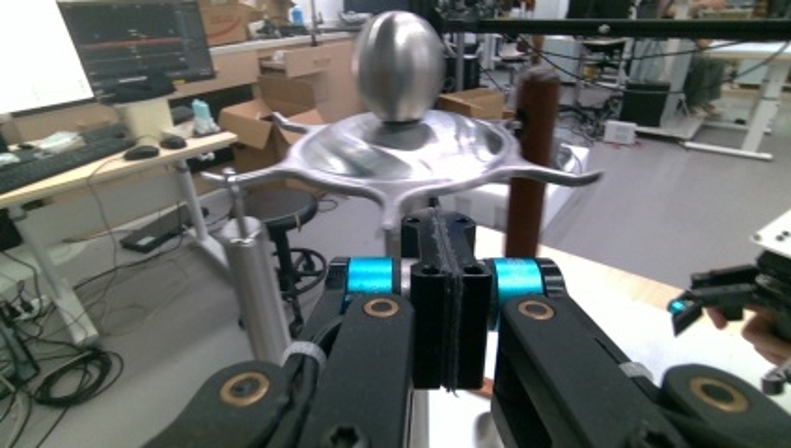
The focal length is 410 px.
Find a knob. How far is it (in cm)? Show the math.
Location: (400, 64)
Edge pixels: (353, 67), (443, 67)
Size in pixels = 443 - 353 = 90 px
Physical size: about 3.1 cm
Distance from the camera = focal length * physical size / size in pixels = 410 * 3.1 / 90 = 14.1 cm
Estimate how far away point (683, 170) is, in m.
2.650
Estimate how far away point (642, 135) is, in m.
3.275
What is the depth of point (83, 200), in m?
2.060
